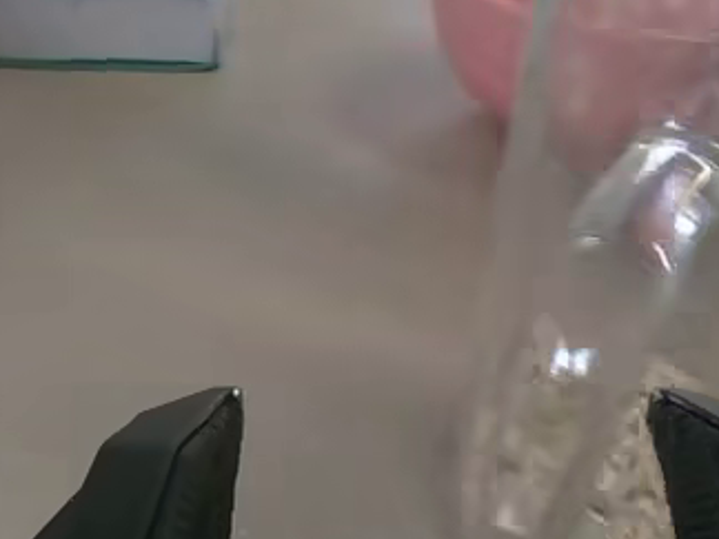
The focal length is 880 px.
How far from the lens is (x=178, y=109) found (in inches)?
13.19

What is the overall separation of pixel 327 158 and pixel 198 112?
6.2cm

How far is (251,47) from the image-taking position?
15.34 inches

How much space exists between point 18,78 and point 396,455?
0.250m

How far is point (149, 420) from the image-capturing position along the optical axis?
0.277ft

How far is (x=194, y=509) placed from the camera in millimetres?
74

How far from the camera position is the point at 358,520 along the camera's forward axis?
167 millimetres

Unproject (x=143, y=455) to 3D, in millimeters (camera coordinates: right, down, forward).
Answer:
(-19, 16, 75)

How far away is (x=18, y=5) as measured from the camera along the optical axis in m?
0.347

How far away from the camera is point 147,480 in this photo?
72 millimetres

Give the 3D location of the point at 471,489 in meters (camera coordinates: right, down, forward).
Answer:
(0.023, 0.045, 0.174)

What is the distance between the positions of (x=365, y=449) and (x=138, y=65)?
0.238 metres

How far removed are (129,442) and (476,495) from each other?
109 mm

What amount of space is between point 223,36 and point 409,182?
0.446ft

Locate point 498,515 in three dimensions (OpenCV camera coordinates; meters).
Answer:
(0.027, 0.049, 0.169)

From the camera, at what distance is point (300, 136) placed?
0.317 meters

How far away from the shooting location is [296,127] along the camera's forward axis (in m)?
0.323
